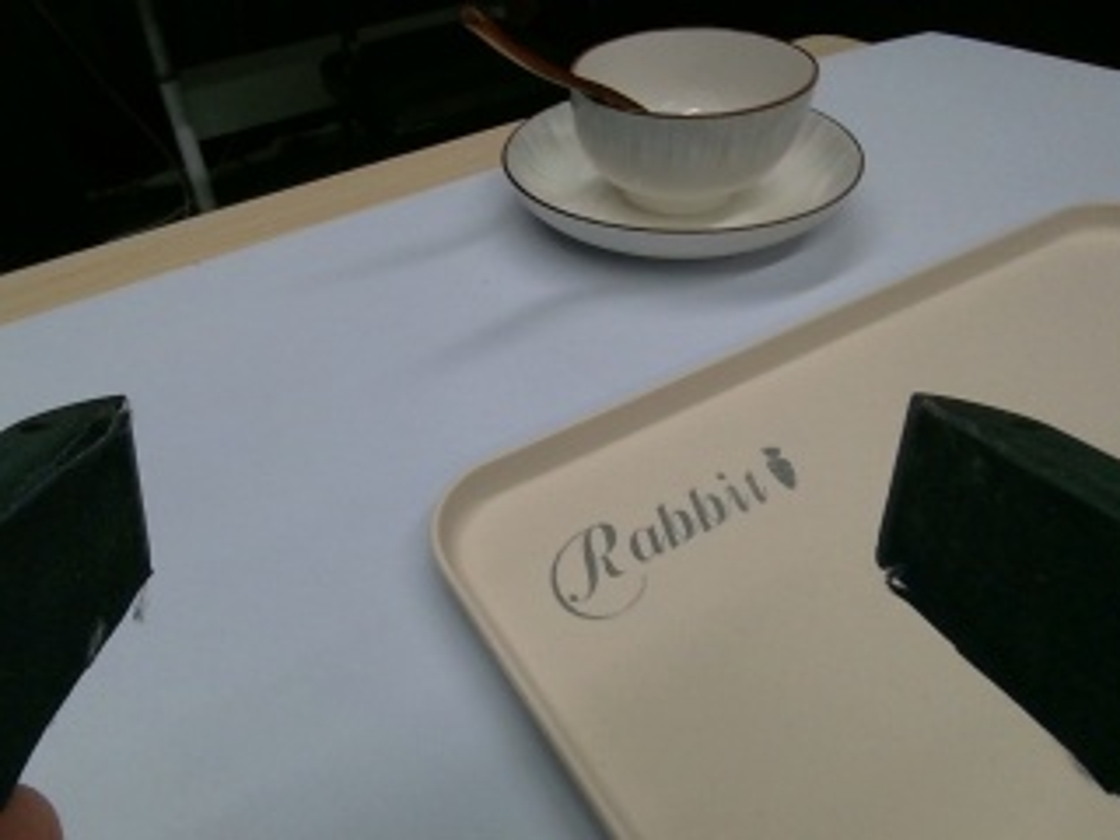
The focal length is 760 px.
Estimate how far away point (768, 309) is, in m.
0.340
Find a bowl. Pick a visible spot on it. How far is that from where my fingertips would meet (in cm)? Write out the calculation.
Where the fingertips would meet: pixel (526, 433), depth ≈ 11.2 cm
Bowl: pixel (722, 82), depth ≈ 40.0 cm
Forward = object depth - fingertip depth = 40.0 - 11.2 = 28.8 cm
Right of the fingertips ≈ 13.0 cm
Down from the fingertips ≈ -18.1 cm
Straight-line distance = sqrt(forward^2 + right^2 + down^2) = sqrt(28.8^2 + 13.0^2 + (-18.1)^2) = 36.4 cm
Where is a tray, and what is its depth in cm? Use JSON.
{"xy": [754, 701], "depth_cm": 20.5}
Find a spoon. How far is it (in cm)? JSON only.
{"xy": [568, 82], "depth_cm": 32.9}
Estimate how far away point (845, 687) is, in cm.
20.6
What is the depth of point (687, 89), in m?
0.406
